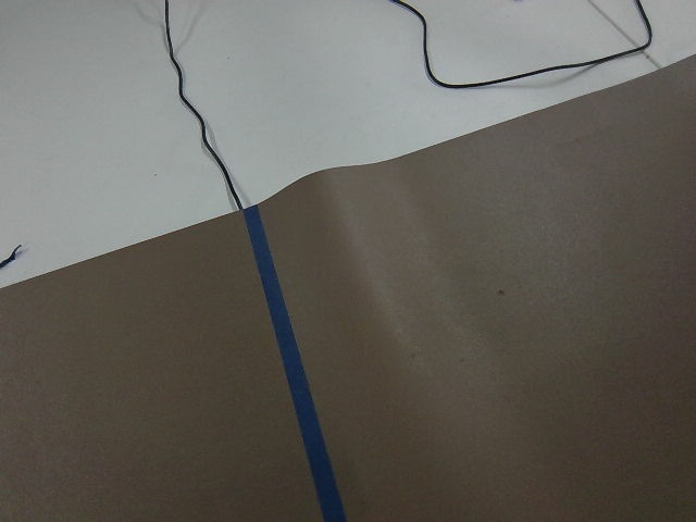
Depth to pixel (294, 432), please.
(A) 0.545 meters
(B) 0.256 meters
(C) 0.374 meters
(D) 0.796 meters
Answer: B
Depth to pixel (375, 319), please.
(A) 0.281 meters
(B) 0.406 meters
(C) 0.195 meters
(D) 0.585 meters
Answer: A
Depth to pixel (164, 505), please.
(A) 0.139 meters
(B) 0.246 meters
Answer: B
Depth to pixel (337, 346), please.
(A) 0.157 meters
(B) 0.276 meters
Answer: B
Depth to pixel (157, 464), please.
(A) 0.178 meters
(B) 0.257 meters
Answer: B
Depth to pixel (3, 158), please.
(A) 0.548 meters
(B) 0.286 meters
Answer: A
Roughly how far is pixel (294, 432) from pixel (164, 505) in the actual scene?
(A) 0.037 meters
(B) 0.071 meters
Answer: B
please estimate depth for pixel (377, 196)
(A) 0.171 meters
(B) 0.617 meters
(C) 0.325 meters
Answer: C
